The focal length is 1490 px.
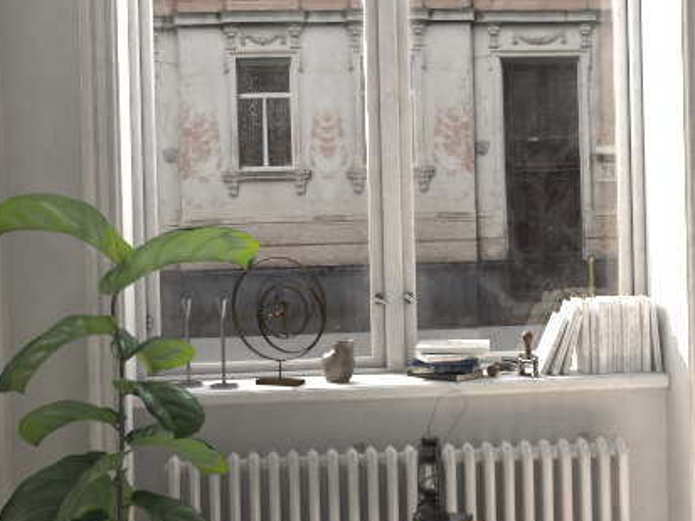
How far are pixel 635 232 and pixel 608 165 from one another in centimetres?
25

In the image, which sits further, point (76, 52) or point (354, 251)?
point (354, 251)

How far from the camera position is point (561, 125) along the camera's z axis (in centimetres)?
523

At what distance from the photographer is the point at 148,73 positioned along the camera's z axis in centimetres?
508

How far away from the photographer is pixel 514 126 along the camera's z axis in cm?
522

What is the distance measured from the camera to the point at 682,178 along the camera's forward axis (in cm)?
479

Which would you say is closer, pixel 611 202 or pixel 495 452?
pixel 495 452

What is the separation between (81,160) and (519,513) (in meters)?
1.84

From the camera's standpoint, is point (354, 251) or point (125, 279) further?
point (354, 251)

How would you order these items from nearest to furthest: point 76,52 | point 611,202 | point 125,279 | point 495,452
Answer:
point 125,279, point 76,52, point 495,452, point 611,202

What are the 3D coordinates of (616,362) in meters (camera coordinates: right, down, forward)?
(0.91, 0.34, 5.08)

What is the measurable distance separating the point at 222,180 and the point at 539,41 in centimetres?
121

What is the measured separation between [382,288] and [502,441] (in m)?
0.68

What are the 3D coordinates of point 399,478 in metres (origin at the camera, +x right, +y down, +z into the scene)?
(0.17, 0.72, 5.04)

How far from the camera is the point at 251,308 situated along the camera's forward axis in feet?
17.0

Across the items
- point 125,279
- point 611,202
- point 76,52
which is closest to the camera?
point 125,279

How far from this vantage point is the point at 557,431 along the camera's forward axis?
5071mm

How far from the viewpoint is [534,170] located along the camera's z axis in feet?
17.2

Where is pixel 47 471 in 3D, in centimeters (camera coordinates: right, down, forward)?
(-80, 56, 407)

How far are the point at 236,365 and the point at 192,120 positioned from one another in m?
0.86

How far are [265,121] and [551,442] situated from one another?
146 cm

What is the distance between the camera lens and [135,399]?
4.88 meters

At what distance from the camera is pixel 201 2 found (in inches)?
201
